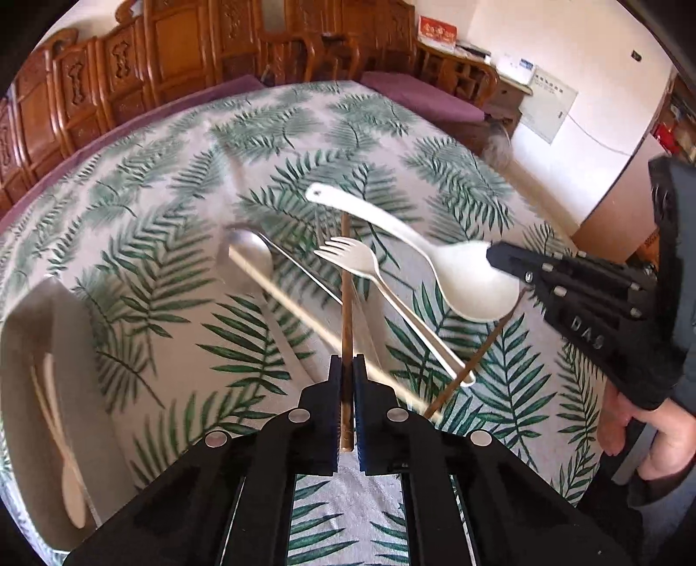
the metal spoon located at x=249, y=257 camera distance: 19.9 centimeters
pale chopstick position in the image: x=296, y=309
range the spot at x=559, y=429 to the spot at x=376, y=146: 38.3 centimeters
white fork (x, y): x=361, y=261
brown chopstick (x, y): x=346, y=304
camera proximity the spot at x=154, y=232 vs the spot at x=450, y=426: The spot at x=450, y=426
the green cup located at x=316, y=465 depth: Green cup not visible
